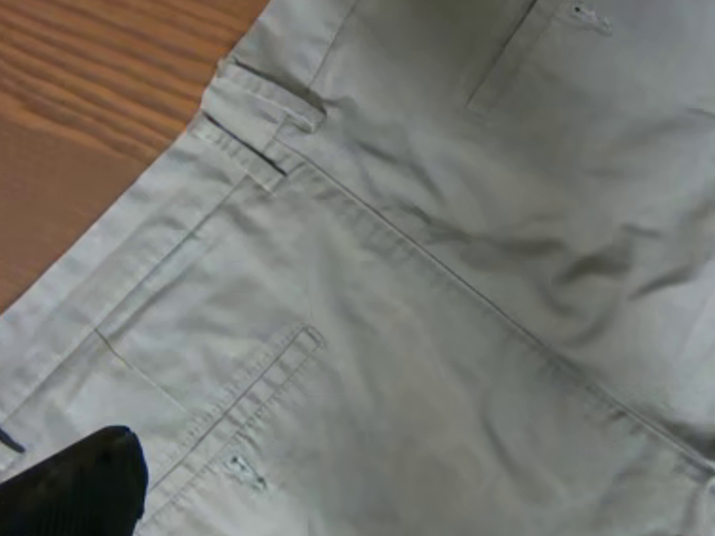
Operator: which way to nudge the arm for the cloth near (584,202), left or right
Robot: right
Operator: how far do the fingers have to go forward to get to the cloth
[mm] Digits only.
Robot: 218
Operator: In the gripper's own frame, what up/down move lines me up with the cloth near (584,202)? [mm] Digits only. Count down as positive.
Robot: 49
